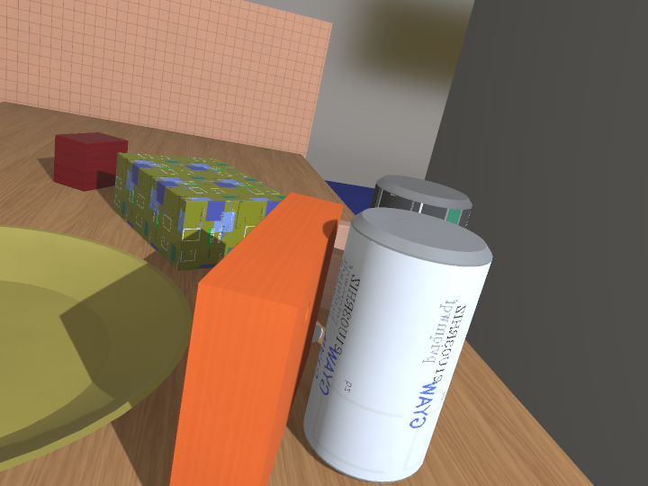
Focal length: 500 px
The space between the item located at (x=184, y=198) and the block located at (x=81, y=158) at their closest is 2.5 inches.
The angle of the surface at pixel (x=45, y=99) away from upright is 0°.
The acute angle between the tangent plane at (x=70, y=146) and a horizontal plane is 90°.
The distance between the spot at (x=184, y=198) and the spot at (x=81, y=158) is 8.8 inches.
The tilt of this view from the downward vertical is 72°.
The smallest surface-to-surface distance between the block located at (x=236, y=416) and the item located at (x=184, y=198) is 4.7 inches.
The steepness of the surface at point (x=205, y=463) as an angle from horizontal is 90°.
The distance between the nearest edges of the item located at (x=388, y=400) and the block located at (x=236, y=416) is 0.3 inches.
